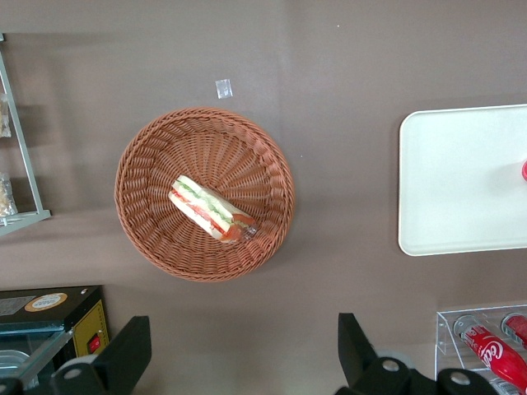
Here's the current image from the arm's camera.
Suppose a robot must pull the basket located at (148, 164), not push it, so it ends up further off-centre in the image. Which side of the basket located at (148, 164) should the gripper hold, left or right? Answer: Left
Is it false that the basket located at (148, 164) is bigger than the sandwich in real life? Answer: No
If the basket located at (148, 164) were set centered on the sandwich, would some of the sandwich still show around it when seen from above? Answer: No
